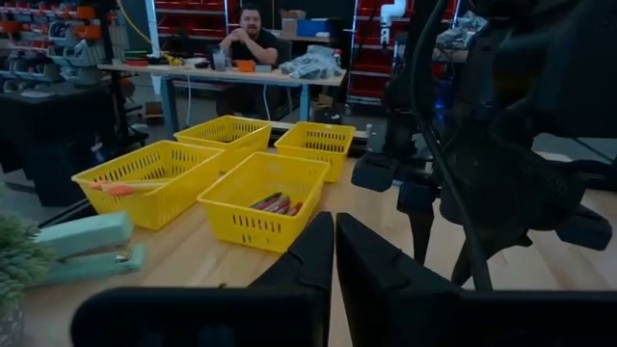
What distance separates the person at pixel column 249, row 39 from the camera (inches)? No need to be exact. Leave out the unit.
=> 92
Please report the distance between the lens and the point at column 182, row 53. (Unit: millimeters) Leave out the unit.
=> 2663
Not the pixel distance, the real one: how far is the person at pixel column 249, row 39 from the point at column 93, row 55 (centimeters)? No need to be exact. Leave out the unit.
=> 112
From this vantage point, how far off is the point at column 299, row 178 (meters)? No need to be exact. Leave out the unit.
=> 0.44
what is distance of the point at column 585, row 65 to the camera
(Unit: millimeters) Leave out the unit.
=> 135
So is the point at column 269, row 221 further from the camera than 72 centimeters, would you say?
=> no
